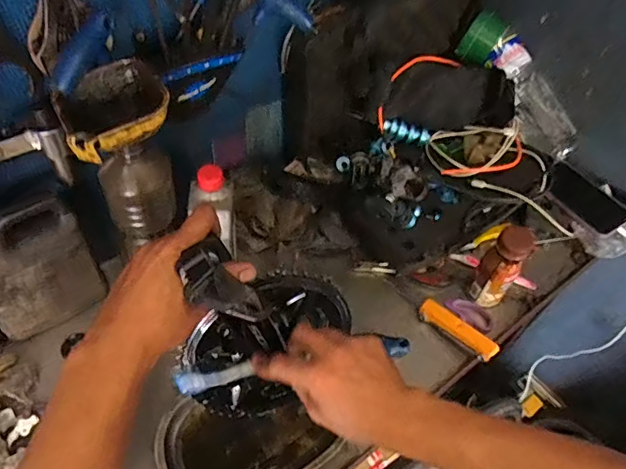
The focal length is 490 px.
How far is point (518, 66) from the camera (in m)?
0.797
